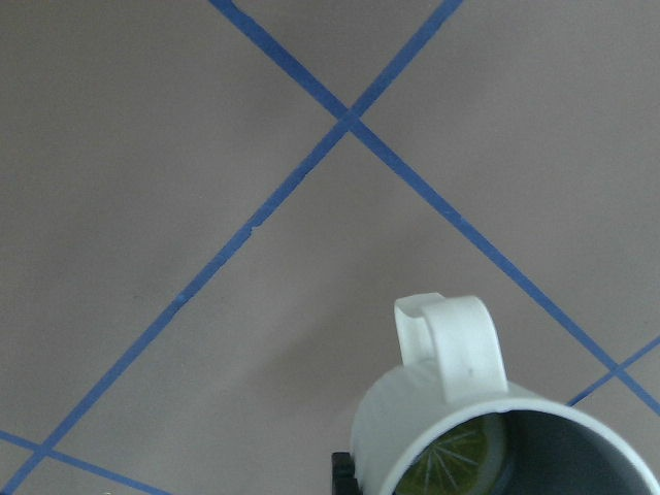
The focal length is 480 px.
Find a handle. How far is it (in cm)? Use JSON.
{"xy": [452, 332], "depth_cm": 17.2}
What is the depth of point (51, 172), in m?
0.306
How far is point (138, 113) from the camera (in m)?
0.297
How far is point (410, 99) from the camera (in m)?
0.319
